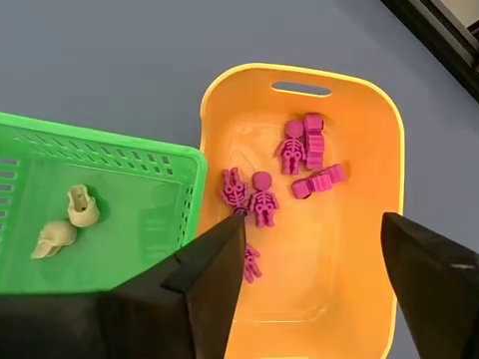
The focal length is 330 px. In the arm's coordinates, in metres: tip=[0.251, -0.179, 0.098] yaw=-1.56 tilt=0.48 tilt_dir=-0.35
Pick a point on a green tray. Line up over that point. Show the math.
Green tray: pixel (32, 158)
Where the gripper would land: (273, 221)
Gap right in the picture ≈ -0.135 m
Gap up in the picture ≈ 0.034 m
Picture right, in the arm's axes = (cos(yaw), sin(yaw)) = (cos(-1.56), sin(-1.56)) = (0.011, -1.000)
Picture up, in the arm's axes = (-sin(yaw), cos(yaw)) = (1.000, 0.011)
Move = gap right * picture right + gap up * picture up = -0.135 * (0.011, -1.000) + 0.034 * (1.000, 0.011) = (0.033, 0.135) m
Goal = tip + move = (0.251, -0.179) + (0.033, 0.135) = (0.284, -0.044) m
Distance to move = sqrt(0.033^2 + 0.135^2) = 0.139 m
Lined up already (within 0.02 m)? 0.139 >= 0.02, so no
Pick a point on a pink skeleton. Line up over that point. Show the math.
Pink skeleton: pixel (262, 202)
Where the gripper would land: (273, 221)
Gap right in the picture ≈ -0.007 m
Gap up in the picture ≈ 0.011 m
Picture right, in the arm's axes = (cos(yaw), sin(yaw)) = (cos(-1.56), sin(-1.56)) = (0.011, -1.000)
Picture up, in the arm's axes = (-sin(yaw), cos(yaw)) = (1.000, 0.011)
Move = gap right * picture right + gap up * picture up = -0.007 * (0.011, -1.000) + 0.011 * (1.000, 0.011) = (0.011, 0.007) m
Goal = tip + move = (0.251, -0.179) + (0.011, 0.007) = (0.262, -0.172) m
Distance to move = sqrt(0.011^2 + 0.007^2) = 0.013 m
Lined up already (within 0.02 m)? 0.013 < 0.02, so yes
